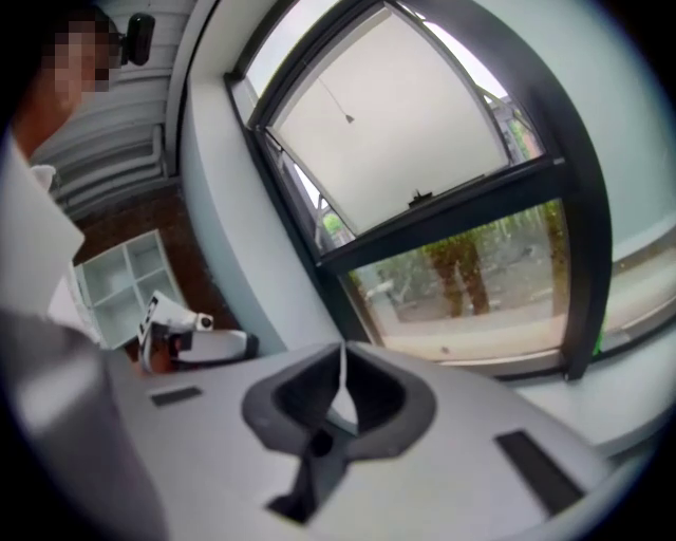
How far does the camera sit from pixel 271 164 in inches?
24.23

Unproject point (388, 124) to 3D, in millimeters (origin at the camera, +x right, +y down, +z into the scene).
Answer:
(184, -565, 490)

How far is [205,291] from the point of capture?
53.14 inches

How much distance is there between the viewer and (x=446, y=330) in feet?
2.235

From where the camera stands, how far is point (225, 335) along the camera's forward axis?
10.8 cm

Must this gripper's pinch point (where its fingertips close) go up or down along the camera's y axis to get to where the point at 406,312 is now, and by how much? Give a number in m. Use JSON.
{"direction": "down", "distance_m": 0.189}

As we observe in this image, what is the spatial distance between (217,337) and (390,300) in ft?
2.653

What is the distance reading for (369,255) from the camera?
0.521 meters

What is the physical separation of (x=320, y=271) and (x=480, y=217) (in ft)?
1.948

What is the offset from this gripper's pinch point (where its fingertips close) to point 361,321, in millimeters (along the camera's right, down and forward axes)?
(113, 236, 697)

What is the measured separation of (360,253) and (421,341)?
0.666 m

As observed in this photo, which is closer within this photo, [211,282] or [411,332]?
[411,332]

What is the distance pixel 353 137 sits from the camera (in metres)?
0.578

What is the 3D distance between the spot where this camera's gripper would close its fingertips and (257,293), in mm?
507

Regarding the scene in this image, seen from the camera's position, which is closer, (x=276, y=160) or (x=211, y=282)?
(x=276, y=160)

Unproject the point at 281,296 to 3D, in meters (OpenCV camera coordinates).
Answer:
(-0.230, 0.114, 0.581)

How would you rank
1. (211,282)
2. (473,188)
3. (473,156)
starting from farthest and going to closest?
(211,282) → (473,156) → (473,188)

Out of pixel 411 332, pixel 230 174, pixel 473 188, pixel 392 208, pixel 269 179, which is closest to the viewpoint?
pixel 473 188

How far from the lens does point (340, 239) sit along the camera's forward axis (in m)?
0.926

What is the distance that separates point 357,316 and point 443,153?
825mm

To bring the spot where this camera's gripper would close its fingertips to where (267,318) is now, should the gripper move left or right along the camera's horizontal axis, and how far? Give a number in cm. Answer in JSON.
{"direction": "left", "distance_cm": 25.7}

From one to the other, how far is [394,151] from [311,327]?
81.2cm

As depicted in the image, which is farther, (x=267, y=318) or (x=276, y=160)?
(x=276, y=160)

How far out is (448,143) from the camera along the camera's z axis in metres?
0.446

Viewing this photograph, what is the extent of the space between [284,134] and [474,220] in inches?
36.19

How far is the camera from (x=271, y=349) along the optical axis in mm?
661

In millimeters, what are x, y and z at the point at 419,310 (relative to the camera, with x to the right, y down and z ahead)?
(395, 219, 739)
